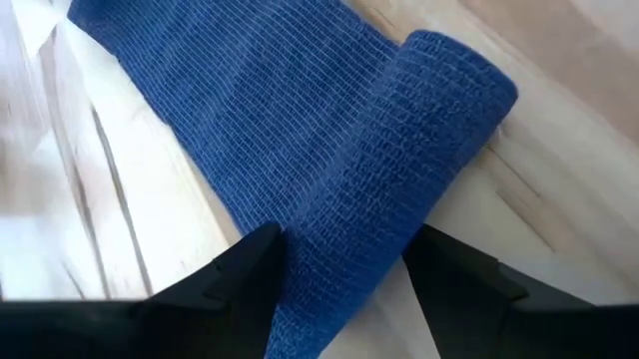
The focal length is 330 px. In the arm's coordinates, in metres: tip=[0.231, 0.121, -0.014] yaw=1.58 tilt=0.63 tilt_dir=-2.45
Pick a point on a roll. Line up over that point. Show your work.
Roll: at (400, 189)
Going straight down, the gripper lands at: (349, 232)
Error right in the image ≈ 0.021 m
Error up in the image ≈ 0.012 m
Image right, in the arm's axes = (cos(yaw), sin(yaw)) = (cos(1.58), sin(1.58)) = (-0.009, 1.000)
Image up, in the arm's axes = (-sin(yaw), cos(yaw)) = (-1.000, -0.009)
Move = error right × image right + error up × image up = 0.021 × (-0.009, 1.000) + 0.012 × (-1.000, -0.009) = (-0.012, 0.021) m
Target = tip + move = (0.231, 0.121) + (-0.012, 0.021) = (0.219, 0.142) m
Length of the move = √((-0.012)² + 0.021²) = 0.024 m
Already lined up (within 0.02 m)? 0.024 ≥ 0.02, so no
